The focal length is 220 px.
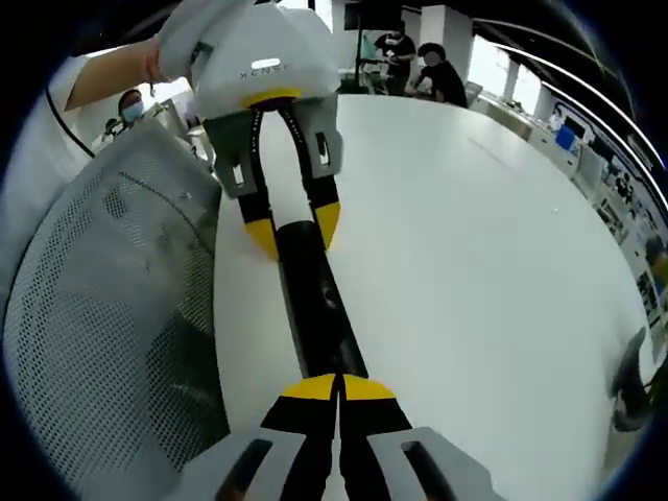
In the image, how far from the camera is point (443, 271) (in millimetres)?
192

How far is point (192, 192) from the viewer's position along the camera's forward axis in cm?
22.9

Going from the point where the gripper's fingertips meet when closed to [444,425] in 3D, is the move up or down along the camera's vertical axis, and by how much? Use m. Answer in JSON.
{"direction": "down", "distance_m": 0.060}

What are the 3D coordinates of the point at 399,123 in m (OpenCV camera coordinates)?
(0.157, -0.351, 0.439)

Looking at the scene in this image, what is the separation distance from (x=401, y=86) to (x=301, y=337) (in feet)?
8.89

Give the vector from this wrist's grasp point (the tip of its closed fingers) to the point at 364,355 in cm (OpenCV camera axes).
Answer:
(1.0, 0.9, 2.3)

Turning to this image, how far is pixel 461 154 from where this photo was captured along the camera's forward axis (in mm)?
355

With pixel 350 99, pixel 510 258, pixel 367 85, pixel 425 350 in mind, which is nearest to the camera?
pixel 425 350

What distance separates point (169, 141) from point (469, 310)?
39.4cm

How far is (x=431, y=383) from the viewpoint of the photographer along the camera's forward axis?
13.6 centimetres

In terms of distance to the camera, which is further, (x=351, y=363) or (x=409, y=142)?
(x=409, y=142)

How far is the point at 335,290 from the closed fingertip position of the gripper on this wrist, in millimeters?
54

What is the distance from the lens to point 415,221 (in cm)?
23.0

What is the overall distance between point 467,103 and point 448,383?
2442 millimetres

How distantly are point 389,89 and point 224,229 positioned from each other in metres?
2.50

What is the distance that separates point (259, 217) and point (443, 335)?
172mm

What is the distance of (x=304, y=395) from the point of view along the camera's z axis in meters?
0.08

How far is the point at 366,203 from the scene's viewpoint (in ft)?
0.81

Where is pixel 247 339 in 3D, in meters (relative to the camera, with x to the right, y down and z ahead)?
(-0.068, 0.056, 0.156)

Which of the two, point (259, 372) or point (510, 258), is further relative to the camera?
point (510, 258)

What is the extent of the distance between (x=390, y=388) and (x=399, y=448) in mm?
100

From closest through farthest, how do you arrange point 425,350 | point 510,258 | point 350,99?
point 425,350
point 510,258
point 350,99

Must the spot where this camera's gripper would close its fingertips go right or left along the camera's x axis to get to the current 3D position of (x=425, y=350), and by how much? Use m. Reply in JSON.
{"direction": "right", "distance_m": 0.058}

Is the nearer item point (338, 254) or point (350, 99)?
point (338, 254)

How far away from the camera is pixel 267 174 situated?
0.944ft

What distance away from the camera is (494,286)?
18.2 cm

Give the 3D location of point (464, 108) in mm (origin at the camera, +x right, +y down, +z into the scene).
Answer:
(1274, -1566, 1451)
